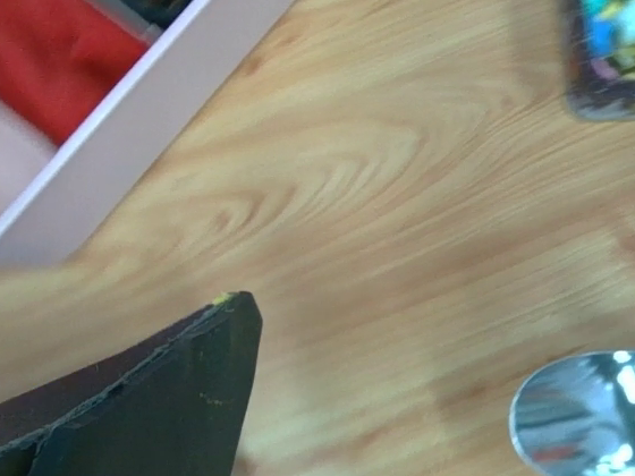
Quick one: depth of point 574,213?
34.5 centimeters

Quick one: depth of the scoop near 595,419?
31.5 centimeters

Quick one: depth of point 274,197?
36.6 centimeters

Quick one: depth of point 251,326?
15.3 centimeters

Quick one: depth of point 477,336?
34.3 centimeters

